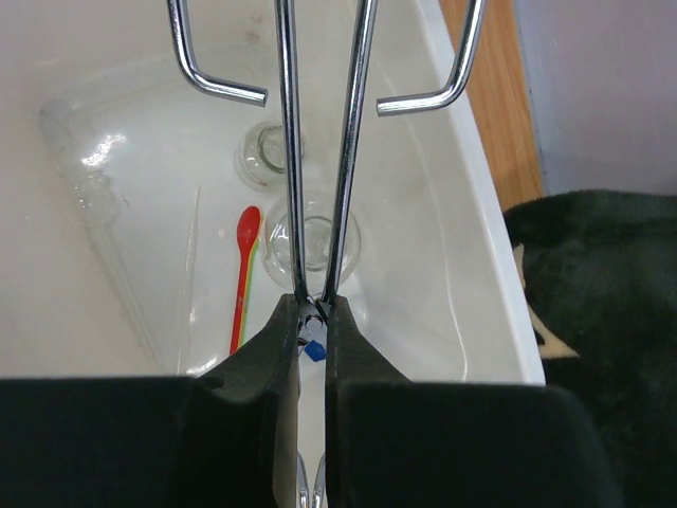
Along the viewing direction, how far away is the point at (284, 301)?
1. 5 in 2. 3 in 3. 9 in
=> 1
Could you figure out which of the point at (662, 306) and the point at (85, 429) is farther away?
1. the point at (85, 429) 2. the point at (662, 306)
=> 2
I'd like the distance from the camera to the point at (269, 36).
1. 13 in 2. 6 in 3. 9 in 4. 4 in
=> 1
For this photo, is the point at (445, 241) or the point at (96, 52) closer to the camera?
1. the point at (445, 241) 2. the point at (96, 52)
=> 1
